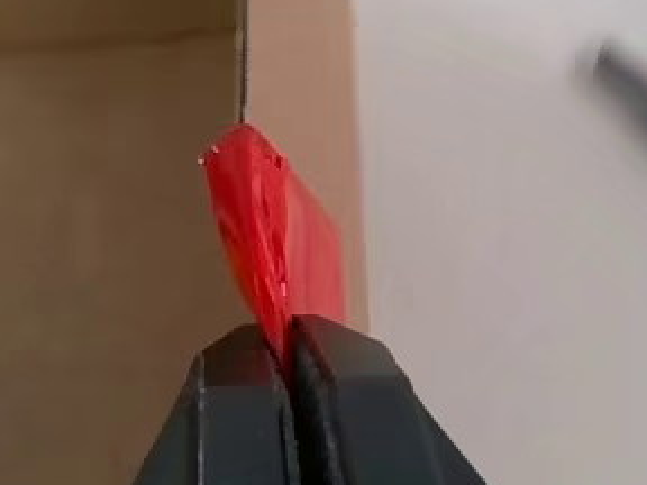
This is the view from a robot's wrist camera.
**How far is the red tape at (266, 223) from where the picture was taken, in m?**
~0.092 meters

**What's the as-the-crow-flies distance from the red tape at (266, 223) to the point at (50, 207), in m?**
~0.085 meters

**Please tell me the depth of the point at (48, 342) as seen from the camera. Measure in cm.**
~15.1 centimeters

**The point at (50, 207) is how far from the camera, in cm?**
~16.4 centimeters

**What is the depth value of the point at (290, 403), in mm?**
~79 millimeters

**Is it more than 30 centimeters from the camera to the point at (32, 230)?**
Nope

